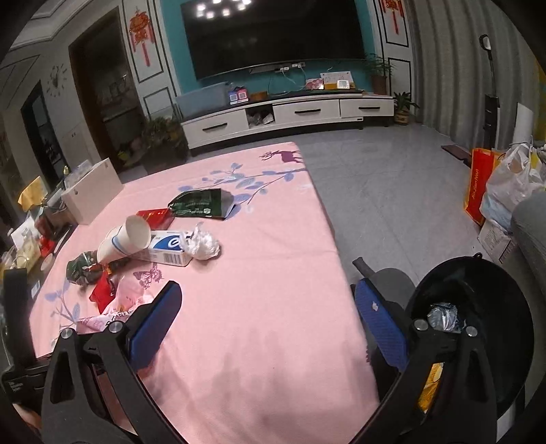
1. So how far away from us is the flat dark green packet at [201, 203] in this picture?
Somewhere near 33 cm.
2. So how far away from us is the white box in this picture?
Somewhere near 43 cm.
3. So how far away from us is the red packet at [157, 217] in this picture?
Somewhere near 33 cm.
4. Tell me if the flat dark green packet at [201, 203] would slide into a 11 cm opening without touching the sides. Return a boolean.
True
